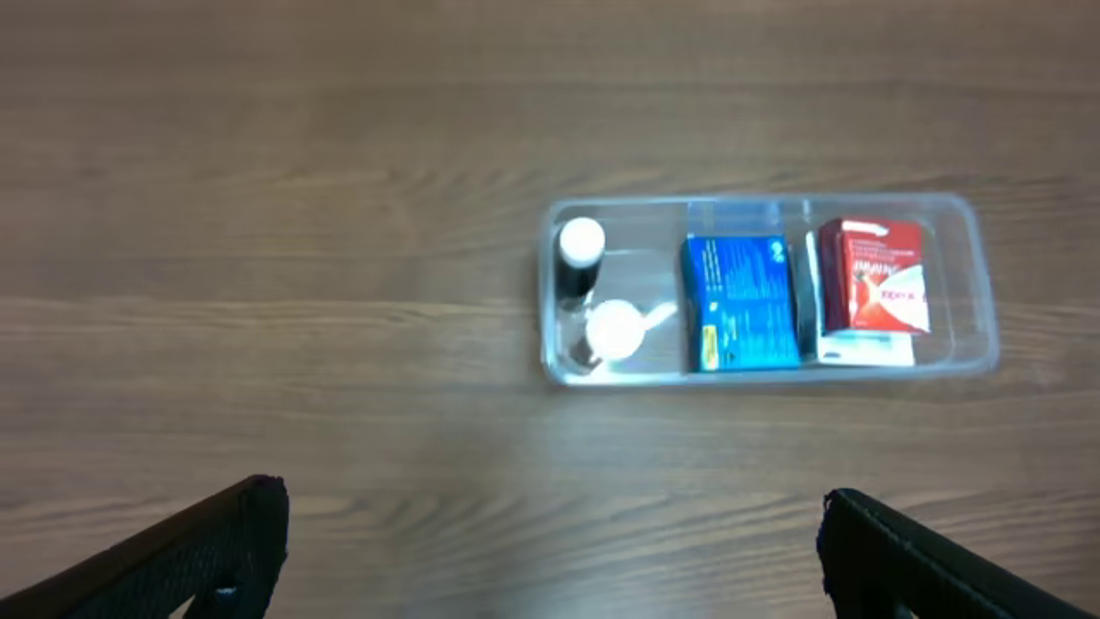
**Question:** Lit by the same flash from equal distance, which of the red box located at (872,269) or the container located at (655,361) would block less of the light?
**Answer:** The red box

**Question:** Which would need a bigger patch of clear table to be put down, the container located at (655,361) or the red box located at (872,269)?
**Answer:** The container

**Question:** Is the claim 'the red box located at (872,269) is not on the left side of the photo' correct?
**Answer:** Yes

